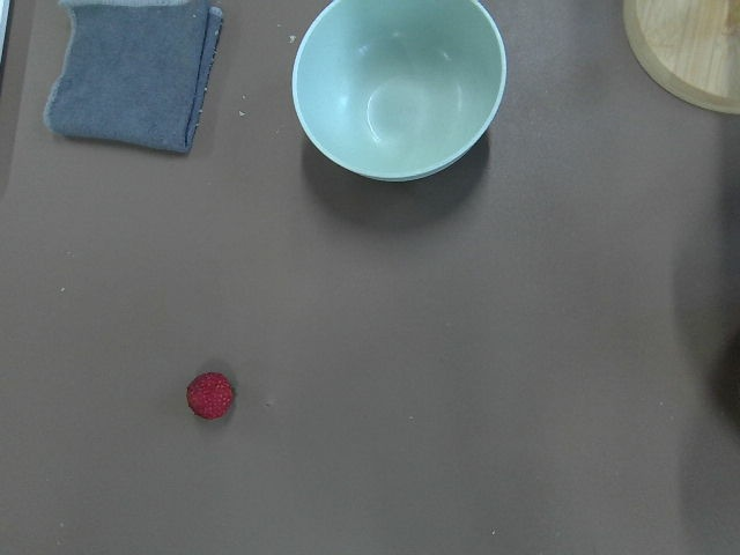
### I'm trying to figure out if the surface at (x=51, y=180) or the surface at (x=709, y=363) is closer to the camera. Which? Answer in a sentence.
The surface at (x=709, y=363) sits closer.

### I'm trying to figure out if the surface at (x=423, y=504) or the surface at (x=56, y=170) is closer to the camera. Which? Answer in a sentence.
The surface at (x=423, y=504) sits closer.

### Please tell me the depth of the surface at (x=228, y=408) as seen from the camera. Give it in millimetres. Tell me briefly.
Roughly 384 mm from the viewpoint.

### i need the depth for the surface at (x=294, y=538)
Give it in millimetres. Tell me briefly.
Around 366 mm.

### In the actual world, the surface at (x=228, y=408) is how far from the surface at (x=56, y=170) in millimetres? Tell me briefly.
Straight line: 243 mm.

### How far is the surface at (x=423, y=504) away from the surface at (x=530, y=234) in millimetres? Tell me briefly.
Best guess: 195 mm.

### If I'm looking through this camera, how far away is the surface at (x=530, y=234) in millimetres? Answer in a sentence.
It's about 365 mm away.

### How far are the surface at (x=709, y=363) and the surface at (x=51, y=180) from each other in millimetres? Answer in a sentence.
I get 500 mm.

